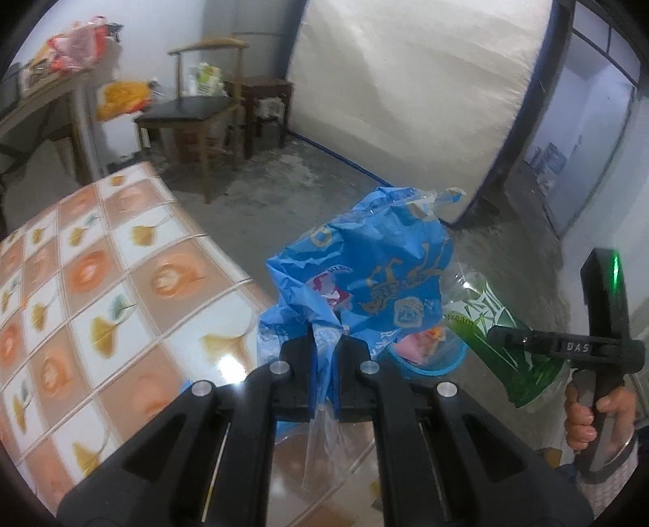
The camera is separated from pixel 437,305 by 0.12 meters.
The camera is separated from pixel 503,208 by 1.61 meters.
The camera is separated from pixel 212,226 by 0.93 meters.
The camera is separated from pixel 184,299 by 0.21 meters.
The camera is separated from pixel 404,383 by 0.07 meters.
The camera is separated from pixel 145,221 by 0.27 meters.
